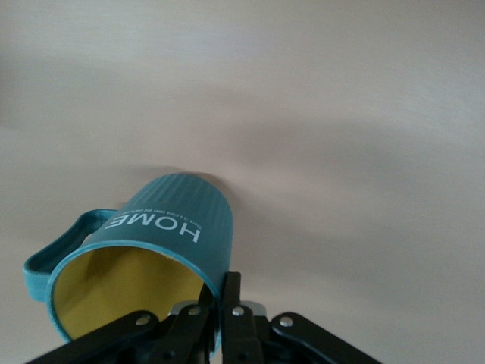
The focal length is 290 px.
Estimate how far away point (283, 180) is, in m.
0.217
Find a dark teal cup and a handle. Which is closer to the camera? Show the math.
Dark teal cup: pixel (145, 255), depth ~ 21.5 cm
Handle: pixel (39, 265), depth ~ 17.3 cm
Depths: 17.3 < 21.5
Closer to the camera: handle
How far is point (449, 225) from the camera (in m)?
0.223
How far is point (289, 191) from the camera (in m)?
0.219
